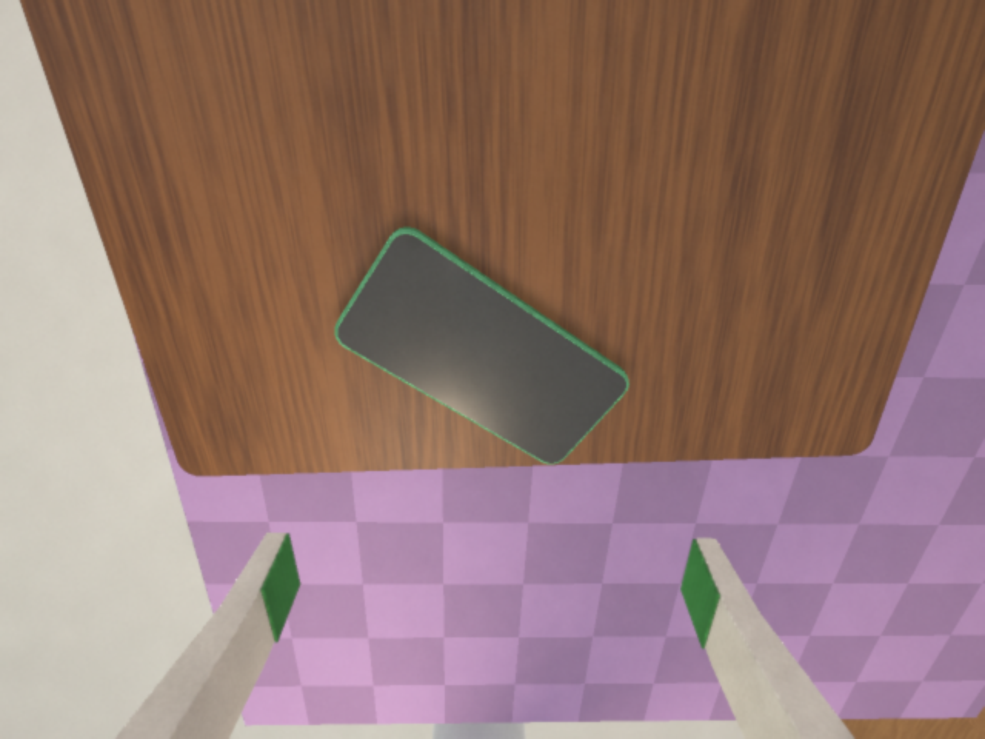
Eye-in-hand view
Which of the phone or the point at (958,79) is nearest the gripper's fingertips?
Answer: The phone
Please find the distance between the point at (682,673) and the gripper's fingertips. Round it.
Answer: 40 cm
Is the point at (661,498) less than 20 cm away from the gripper tips or not? Return a boolean.
Answer: False
